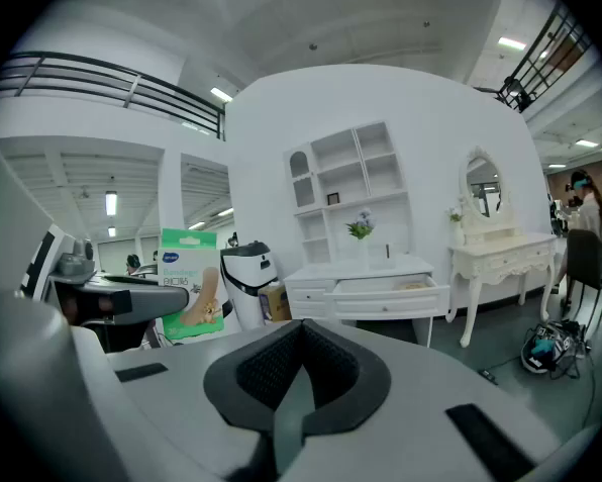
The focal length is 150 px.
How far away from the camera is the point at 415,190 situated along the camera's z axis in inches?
45.30

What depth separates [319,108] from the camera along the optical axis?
54.75 inches

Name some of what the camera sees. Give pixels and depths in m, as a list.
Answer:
- box [188, 283]: 0.147 m

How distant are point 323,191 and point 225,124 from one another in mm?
2181

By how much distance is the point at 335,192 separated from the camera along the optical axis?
1475 millimetres

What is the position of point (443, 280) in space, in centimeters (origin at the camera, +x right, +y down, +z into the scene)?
(135.8, 37.3, 109.8)

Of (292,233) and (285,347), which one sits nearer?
(285,347)

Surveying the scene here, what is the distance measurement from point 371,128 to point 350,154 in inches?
12.36

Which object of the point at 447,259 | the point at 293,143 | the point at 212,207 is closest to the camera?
the point at 447,259

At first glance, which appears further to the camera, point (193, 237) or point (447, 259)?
point (447, 259)

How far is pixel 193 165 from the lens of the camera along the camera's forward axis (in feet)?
5.861

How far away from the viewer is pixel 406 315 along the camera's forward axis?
0.586 meters

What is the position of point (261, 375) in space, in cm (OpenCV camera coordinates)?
(-2.2, 7.1, 6.4)

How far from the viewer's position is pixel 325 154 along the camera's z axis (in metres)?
1.457

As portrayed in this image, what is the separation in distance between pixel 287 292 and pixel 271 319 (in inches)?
11.51

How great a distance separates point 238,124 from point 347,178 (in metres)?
1.892

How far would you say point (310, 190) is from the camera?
1.335 meters

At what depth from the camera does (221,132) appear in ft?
7.033
